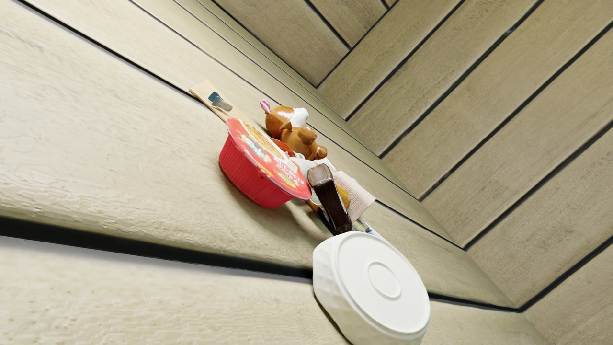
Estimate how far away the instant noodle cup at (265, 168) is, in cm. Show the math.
Opposite edges: (227, 118), (308, 199)
True size ≈ 19.5 cm
Size in the image = √((308 - 227)² + (199 - 118)²) = 115 px
Focal length ≈ 440 px
Distance from the camera = focal length · true size / size in the image = 440 · 19.5 / 115 = 74.6 cm
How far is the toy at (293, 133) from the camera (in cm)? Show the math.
Opposite edges: (260, 100), (326, 156)
True size ≈ 22.2 cm
Size in the image = √((326 - 260)² + (156 - 100)²) = 87 px
Distance from the camera = focal length · true size / size in the image = 440 · 22.2 / 87 = 112.3 cm
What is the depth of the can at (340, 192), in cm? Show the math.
Opposite edges: (309, 200), (349, 197)
True size ≈ 8.5 cm
Size in the image = √((349 - 309)² + (200 - 197)²) = 40 px
Distance from the camera = focal length · true size / size in the image = 440 · 8.5 / 40 = 93.5 cm
